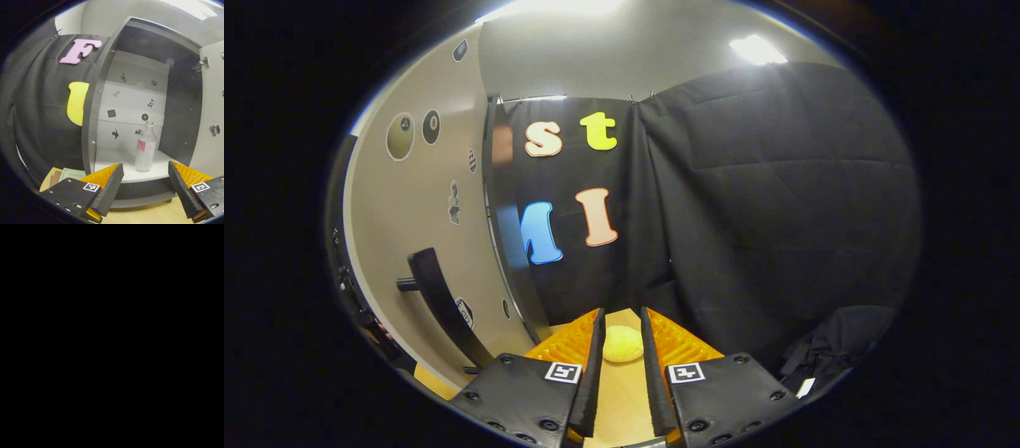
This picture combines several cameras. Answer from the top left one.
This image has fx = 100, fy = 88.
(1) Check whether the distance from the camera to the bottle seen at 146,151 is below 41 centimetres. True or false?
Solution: True.
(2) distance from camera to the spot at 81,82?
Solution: Estimated at 69.9 centimetres.
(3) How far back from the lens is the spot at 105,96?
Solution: It's roughly 52.2 centimetres from the lens.
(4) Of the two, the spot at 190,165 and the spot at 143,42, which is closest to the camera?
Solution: Looks like the spot at 190,165.
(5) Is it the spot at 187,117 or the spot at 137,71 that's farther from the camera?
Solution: The spot at 137,71 sits farther back.
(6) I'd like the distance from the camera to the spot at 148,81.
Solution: Roughly 55.0 centimetres.
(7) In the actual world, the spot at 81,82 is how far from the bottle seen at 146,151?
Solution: Approximately 65.1 centimetres.
